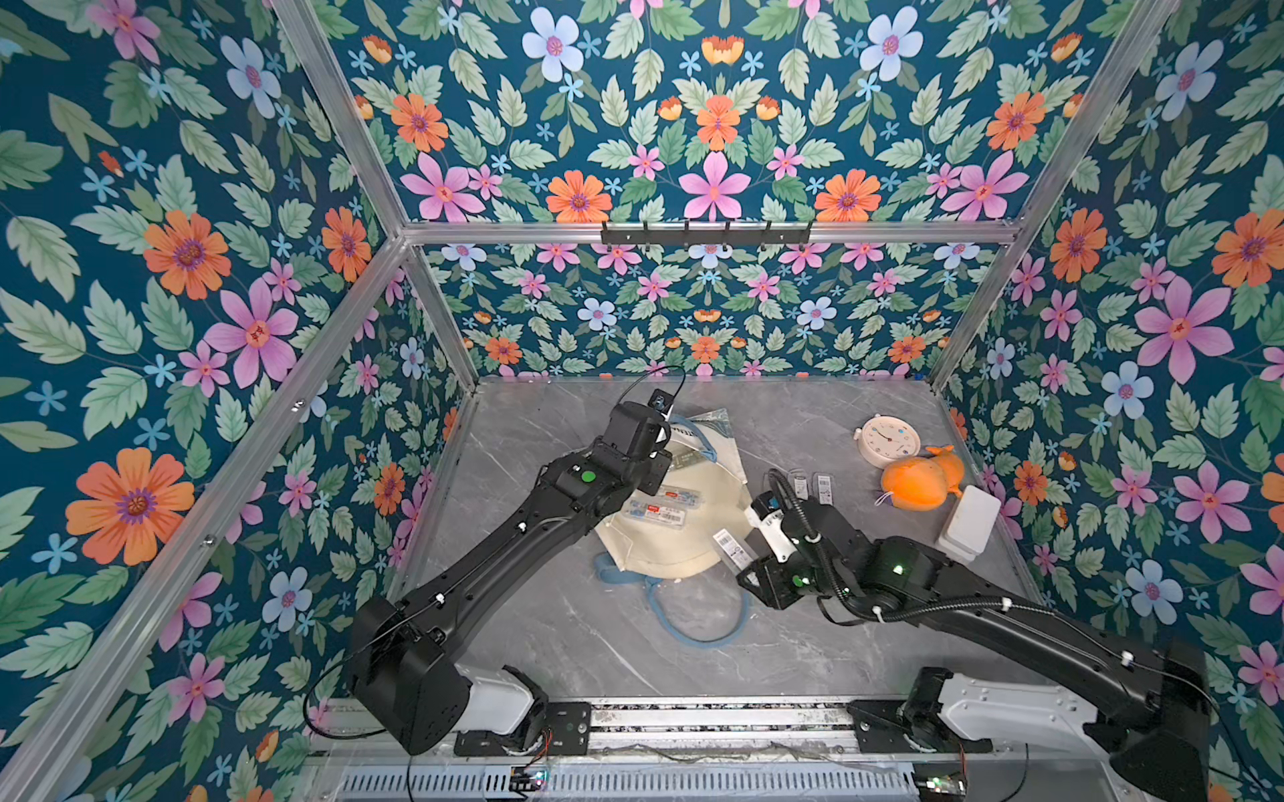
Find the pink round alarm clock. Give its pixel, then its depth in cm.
(880, 440), 108.1 cm
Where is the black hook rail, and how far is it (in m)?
(685, 238), 0.935 m
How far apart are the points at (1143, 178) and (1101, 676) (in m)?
0.72
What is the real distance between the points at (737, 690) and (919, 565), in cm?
43.0
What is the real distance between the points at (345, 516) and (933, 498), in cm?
106.5
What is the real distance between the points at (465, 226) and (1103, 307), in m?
1.12
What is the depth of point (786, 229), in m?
0.94
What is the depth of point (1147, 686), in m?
0.41
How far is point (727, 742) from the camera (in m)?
0.75
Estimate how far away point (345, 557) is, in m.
0.84
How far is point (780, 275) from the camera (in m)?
1.05
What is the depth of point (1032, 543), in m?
0.96
